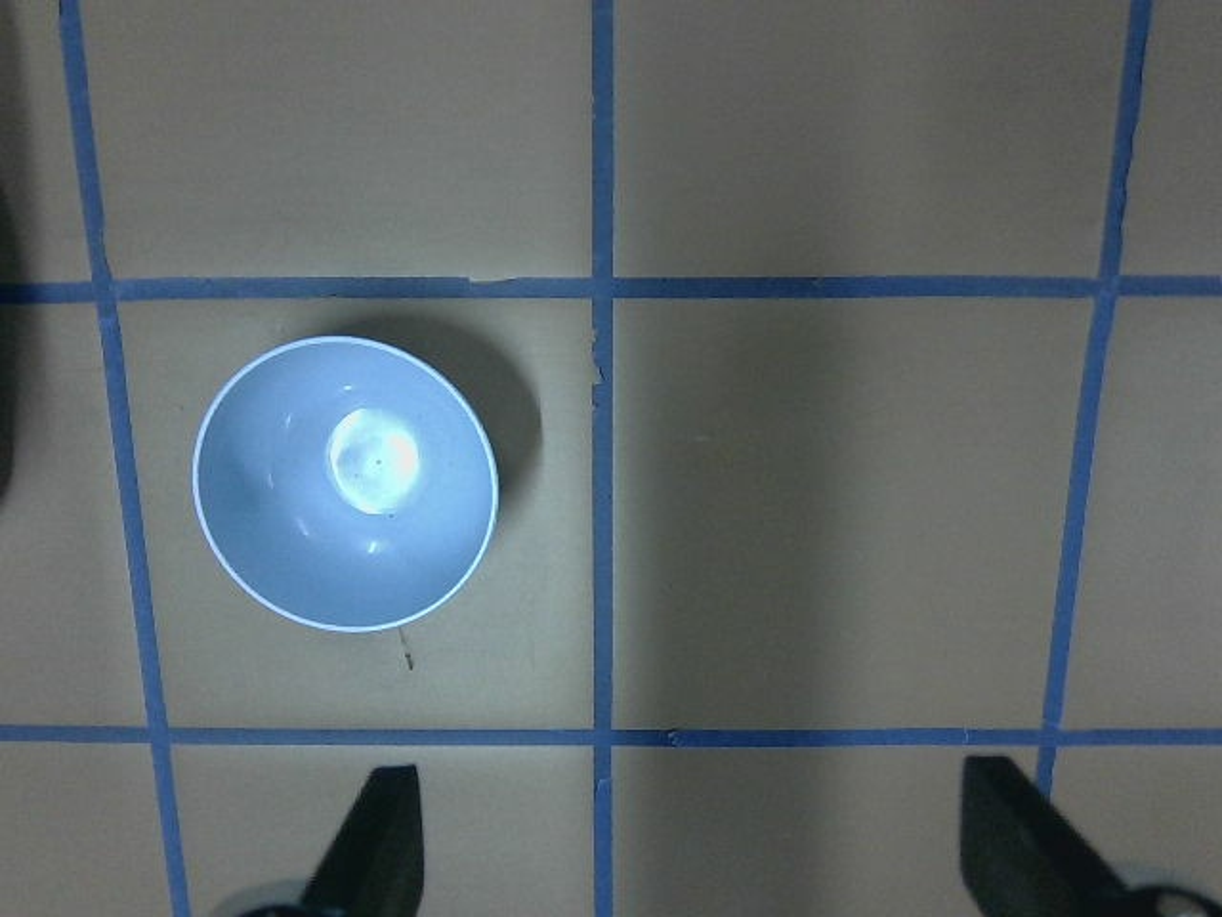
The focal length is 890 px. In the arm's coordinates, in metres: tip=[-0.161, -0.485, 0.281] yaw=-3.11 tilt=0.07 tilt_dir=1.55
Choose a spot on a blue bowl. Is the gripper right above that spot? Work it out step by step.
Blue bowl: at (346, 467)
Where the gripper would land: (646, 471)
Offset right in the image ≈ -0.151 m
Offset up in the image ≈ 0.006 m
Image right, in the arm's axes = (cos(yaw), sin(yaw)) = (cos(-3.11), sin(-3.11)) = (-1.000, -0.032)
Image up, in the arm's axes = (-sin(yaw), cos(yaw)) = (0.032, -1.000)
Move = offset right × image right + offset up × image up = -0.151 × (-1.000, -0.032) + 0.006 × (0.032, -1.000) = (0.151, -0.001) m
Goal = tip + move = (-0.161, -0.485) + (0.151, -0.001) = (-0.010, -0.486) m
Distance to move = √(0.151² + (-0.001)²) = 0.151 m
Lined up (within 0.02 m)? 0.151 ≥ 0.02, so no
